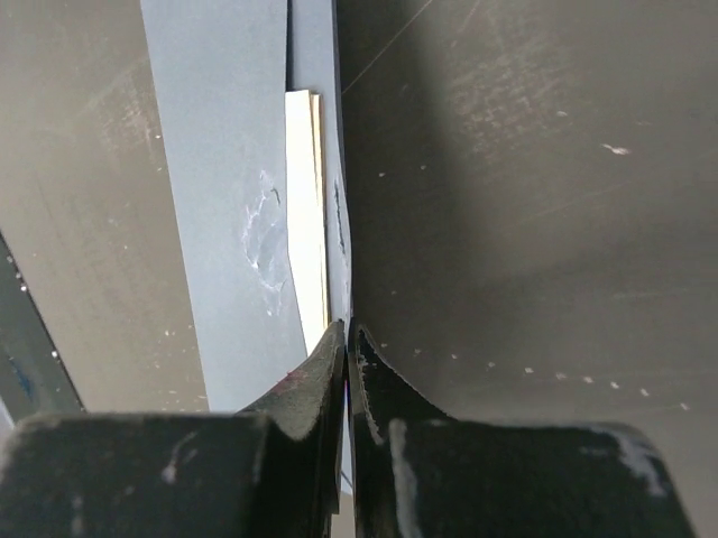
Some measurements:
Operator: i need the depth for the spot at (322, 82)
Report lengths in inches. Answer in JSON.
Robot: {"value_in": 6.4}
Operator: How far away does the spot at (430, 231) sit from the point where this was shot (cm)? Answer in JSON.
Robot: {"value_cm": 16.4}
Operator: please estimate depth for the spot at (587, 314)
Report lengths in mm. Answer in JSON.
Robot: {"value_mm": 147}
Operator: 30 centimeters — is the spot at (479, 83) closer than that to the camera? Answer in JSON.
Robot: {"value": true}
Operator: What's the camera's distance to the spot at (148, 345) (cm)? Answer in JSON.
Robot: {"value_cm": 26.9}
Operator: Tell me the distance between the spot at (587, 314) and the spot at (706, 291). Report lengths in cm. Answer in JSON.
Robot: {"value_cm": 3.3}
